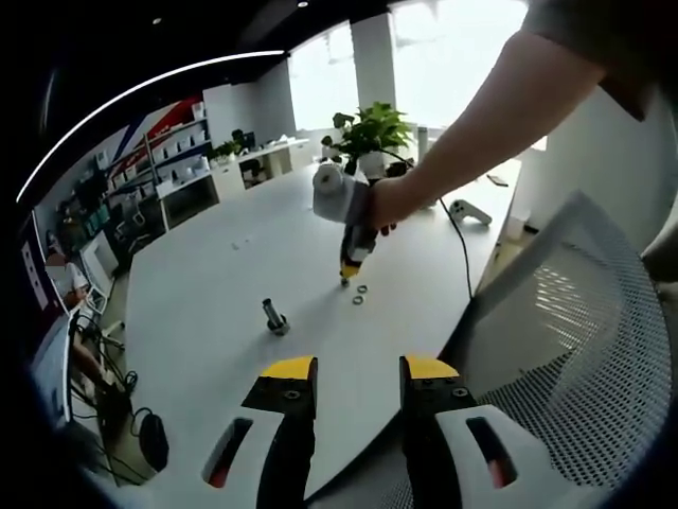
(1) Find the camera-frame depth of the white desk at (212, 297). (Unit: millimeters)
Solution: 424mm
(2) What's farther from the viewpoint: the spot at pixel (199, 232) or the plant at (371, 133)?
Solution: the plant at (371, 133)
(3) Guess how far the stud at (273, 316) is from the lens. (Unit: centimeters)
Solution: 32.1cm
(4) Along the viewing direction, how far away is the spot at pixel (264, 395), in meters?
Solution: 0.069m
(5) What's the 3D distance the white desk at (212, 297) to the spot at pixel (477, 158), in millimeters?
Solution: 539mm
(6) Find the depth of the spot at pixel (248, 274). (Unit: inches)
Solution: 18.8in
